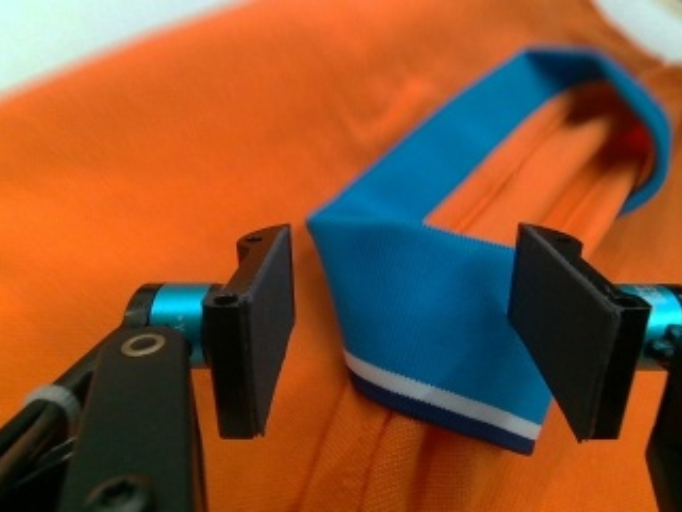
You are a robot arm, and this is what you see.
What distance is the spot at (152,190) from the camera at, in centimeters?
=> Approx. 16.8 centimeters.
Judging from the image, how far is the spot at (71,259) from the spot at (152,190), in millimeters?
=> Approx. 36 millimeters.
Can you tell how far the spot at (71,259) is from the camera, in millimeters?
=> Approx. 147 millimeters.
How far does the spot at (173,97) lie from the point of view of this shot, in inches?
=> Approx. 7.0 inches.
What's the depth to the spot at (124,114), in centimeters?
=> Approx. 16.9 centimeters.
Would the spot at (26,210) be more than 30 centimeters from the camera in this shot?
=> No.
